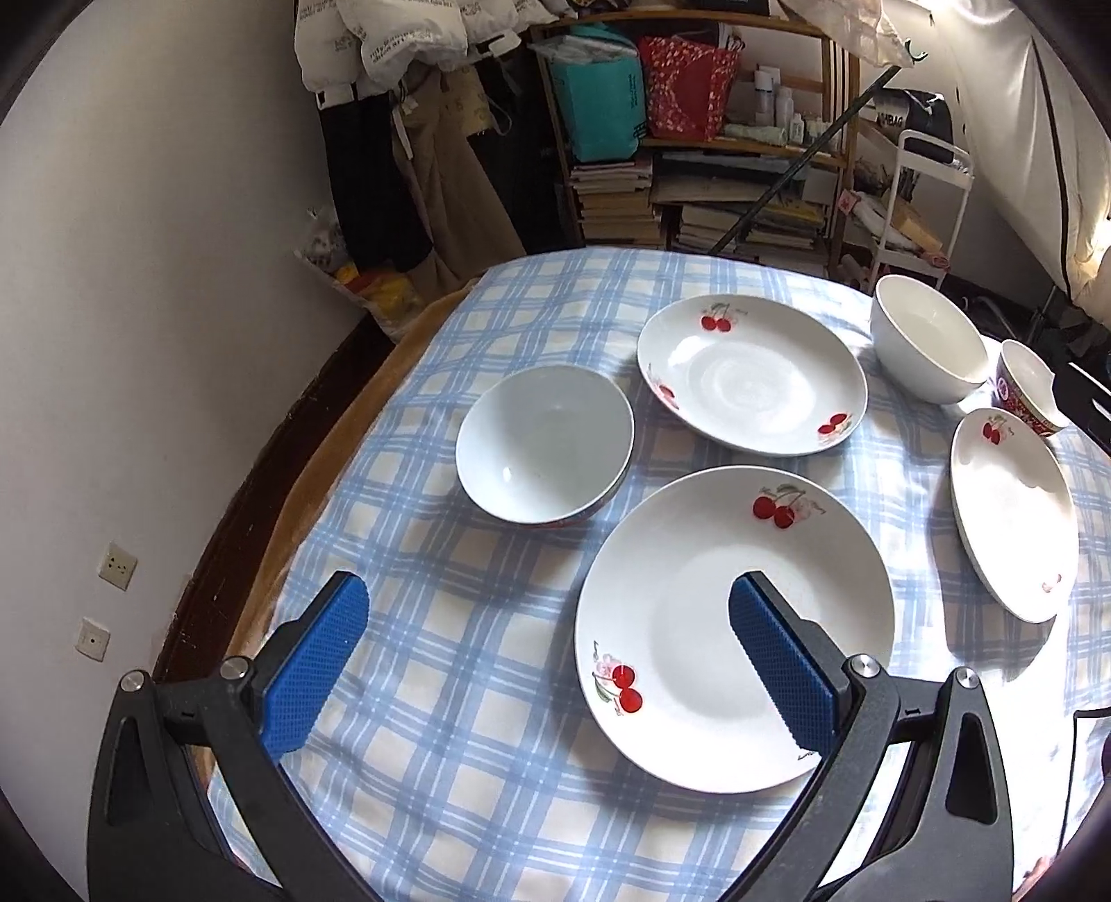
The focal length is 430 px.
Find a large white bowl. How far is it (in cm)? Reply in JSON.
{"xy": [546, 446], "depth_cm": 30.6}
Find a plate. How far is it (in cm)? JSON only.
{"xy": [673, 687], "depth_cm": 21.1}
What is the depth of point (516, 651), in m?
0.235
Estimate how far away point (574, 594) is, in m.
0.248
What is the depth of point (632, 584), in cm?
24.0
